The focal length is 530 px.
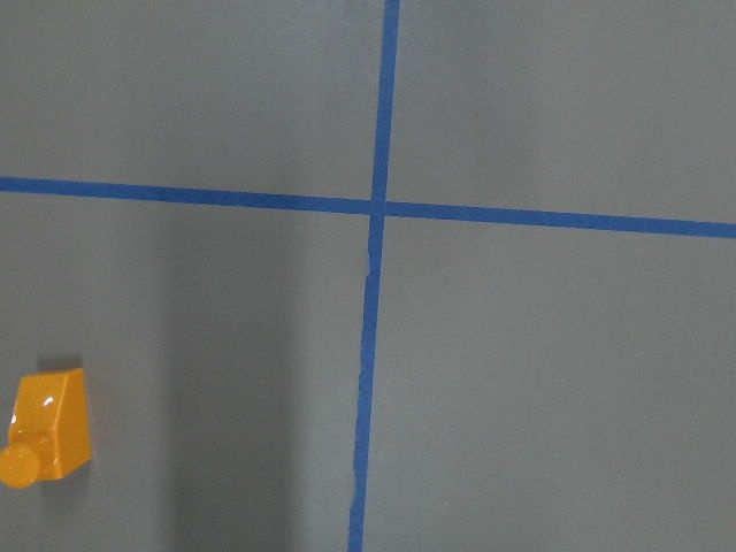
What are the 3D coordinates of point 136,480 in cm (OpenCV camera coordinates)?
(-16.0, 14.1, 36.5)

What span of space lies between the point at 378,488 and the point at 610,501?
0.160 meters

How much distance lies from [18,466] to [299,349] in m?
0.177

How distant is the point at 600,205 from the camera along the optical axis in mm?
361

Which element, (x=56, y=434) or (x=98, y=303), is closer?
(x=56, y=434)

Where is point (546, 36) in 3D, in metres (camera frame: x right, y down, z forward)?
(0.119, -0.160, 0.358)

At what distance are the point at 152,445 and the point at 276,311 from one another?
0.126m

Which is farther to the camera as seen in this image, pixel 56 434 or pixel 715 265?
pixel 715 265

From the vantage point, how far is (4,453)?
31.1cm

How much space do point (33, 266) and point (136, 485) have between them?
0.543 ft

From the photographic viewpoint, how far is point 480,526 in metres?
0.366

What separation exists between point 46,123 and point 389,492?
0.343 m

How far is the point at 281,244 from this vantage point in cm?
36.1

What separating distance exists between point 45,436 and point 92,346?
0.207ft

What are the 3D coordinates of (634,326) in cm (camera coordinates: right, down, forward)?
(18.1, 3.5, 36.3)

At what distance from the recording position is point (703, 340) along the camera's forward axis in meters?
0.364

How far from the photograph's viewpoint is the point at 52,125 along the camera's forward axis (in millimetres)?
359

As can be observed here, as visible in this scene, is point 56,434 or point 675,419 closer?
point 56,434

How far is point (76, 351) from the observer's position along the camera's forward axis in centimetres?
36.3

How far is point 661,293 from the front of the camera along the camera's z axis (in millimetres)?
363

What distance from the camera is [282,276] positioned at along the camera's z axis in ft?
1.186
